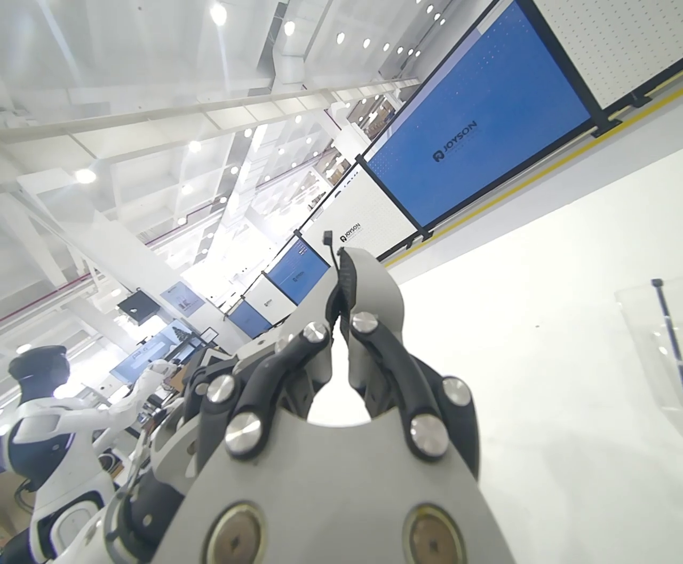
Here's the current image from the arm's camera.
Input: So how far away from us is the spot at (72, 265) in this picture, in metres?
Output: 6.350 m.
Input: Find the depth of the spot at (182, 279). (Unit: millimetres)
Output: 5349 mm.
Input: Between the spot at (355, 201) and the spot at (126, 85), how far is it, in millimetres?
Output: 6086 mm.
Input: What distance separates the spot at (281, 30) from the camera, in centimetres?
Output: 620.6 cm.
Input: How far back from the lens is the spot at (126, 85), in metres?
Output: 4.913 m.
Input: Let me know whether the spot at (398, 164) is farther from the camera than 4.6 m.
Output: No.
